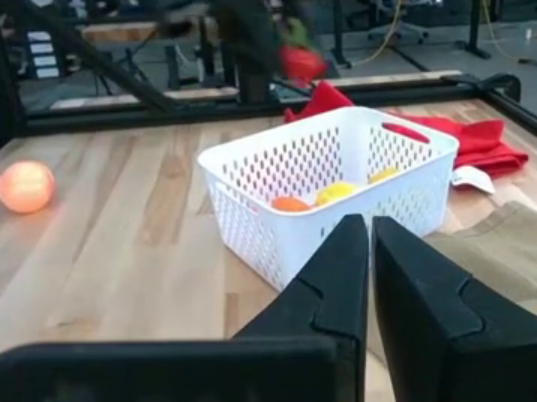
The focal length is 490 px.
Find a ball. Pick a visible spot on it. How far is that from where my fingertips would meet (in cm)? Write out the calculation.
Where the fingertips would meet: pixel (381, 236), depth ≈ 10.9 cm
Ball: pixel (27, 182), depth ≈ 49.6 cm
Forward = object depth - fingertip depth = 49.6 - 10.9 = 38.7 cm
Right of the fingertips ≈ -32.4 cm
Down from the fingertips ≈ 1.1 cm
Straight-line distance = √(forward² + right² + down²) = √(38.7² + (-32.4)² + 1.1²) = 50.5 cm
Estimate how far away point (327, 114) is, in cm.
50.5
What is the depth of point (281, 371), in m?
0.04
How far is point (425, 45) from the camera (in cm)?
436.0
